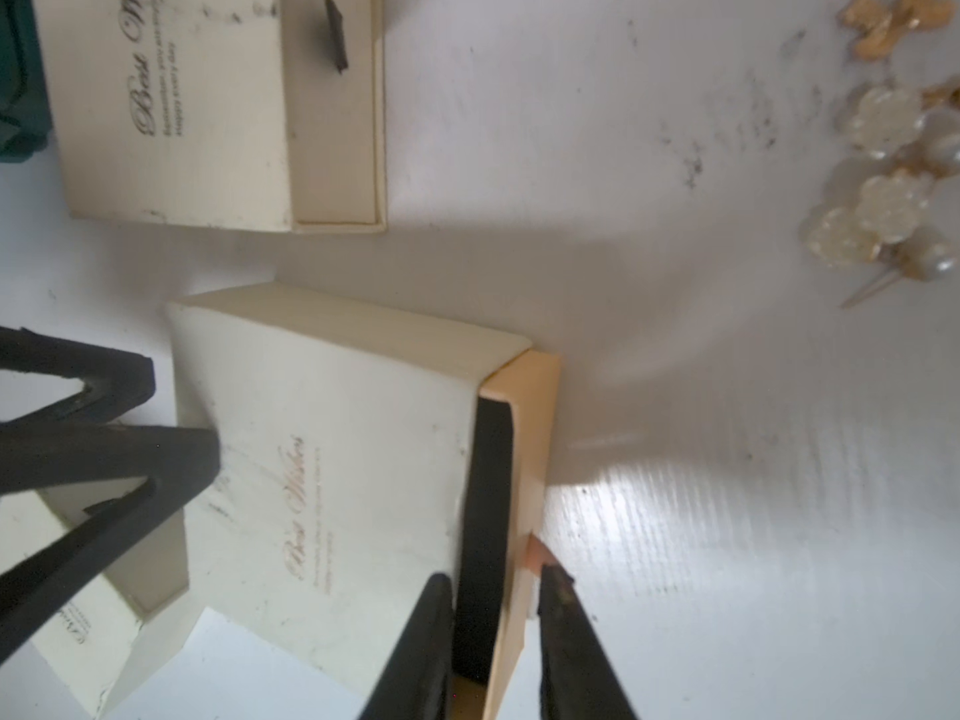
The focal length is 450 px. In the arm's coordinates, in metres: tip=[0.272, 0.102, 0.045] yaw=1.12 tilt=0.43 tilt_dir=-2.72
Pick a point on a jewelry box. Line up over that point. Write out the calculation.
Jewelry box: at (324, 453)
Spot straight below the gripper: (493, 584)
Error right in the image ≈ -0.042 m
Error up in the image ≈ 0.024 m
Image right, in the arm's axes = (cos(yaw), sin(yaw)) = (cos(1.12), sin(1.12)) = (0.436, 0.900)
Image up, in the arm's axes = (-sin(yaw), cos(yaw)) = (-0.900, 0.436)
Move = error right × image right + error up × image up = -0.042 × (0.436, 0.900) + 0.024 × (-0.900, 0.436) = (-0.040, -0.027) m
Target = tip + move = (0.272, 0.102) + (-0.040, -0.027) = (0.232, 0.075) m
Length of the move = √((-0.040)² + (-0.027)²) = 0.048 m
Lined up before moving (within 0.02 m)? 0.048 ≥ 0.02, so no
